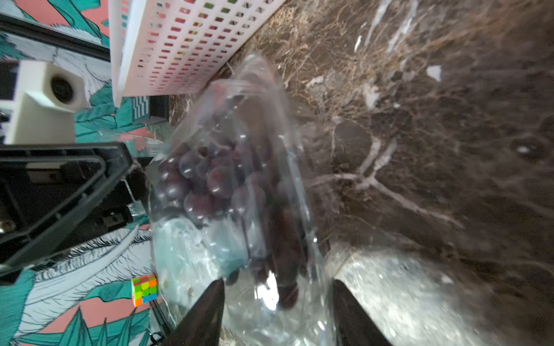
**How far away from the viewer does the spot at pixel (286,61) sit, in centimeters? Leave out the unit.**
17

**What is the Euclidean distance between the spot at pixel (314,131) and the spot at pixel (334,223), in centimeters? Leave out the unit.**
7

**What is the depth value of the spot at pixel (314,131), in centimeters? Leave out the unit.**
15

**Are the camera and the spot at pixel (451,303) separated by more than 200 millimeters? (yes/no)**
no

